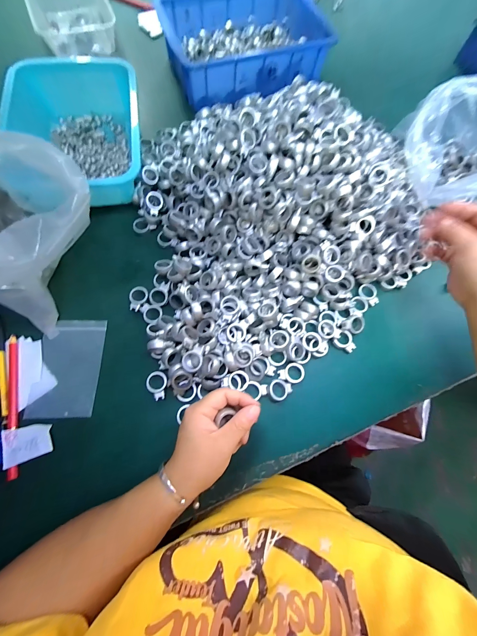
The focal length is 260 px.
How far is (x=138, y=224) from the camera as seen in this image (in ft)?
1.328

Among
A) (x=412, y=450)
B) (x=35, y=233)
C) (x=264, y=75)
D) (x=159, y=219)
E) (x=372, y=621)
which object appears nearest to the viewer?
(x=372, y=621)

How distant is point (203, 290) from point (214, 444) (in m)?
0.196

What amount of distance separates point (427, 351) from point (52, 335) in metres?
0.525

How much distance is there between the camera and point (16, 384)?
1.082 ft

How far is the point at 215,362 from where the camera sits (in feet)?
1.025

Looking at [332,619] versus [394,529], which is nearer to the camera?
[332,619]

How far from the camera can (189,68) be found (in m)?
0.431

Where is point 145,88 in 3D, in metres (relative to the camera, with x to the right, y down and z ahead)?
(-0.202, -0.498, 0.559)

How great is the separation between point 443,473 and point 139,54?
1509mm

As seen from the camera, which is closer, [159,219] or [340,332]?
[340,332]

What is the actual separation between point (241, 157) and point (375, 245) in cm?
23.5

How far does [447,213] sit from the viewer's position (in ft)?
0.994

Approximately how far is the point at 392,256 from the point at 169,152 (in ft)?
1.256

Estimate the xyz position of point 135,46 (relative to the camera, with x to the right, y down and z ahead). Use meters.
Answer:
(-0.218, -0.575, 0.547)

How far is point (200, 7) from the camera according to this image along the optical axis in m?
0.497

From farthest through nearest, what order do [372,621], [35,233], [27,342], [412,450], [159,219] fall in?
1. [412,450]
2. [159,219]
3. [27,342]
4. [35,233]
5. [372,621]

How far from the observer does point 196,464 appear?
253mm

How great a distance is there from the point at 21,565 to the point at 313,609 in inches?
10.16

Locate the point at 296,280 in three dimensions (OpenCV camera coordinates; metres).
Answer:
(0.081, -0.053, 0.363)

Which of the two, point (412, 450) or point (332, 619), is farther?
point (412, 450)

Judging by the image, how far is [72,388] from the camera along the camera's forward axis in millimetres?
330

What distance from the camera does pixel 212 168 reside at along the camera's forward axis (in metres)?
0.386
